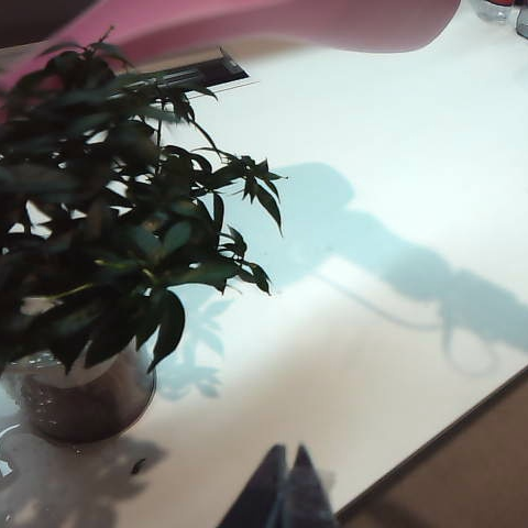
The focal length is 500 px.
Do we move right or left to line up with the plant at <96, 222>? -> left
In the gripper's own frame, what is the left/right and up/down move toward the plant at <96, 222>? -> 11.3 centimeters left / 2.3 centimeters down
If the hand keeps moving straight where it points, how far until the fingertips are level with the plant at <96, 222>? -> 16.3 centimeters
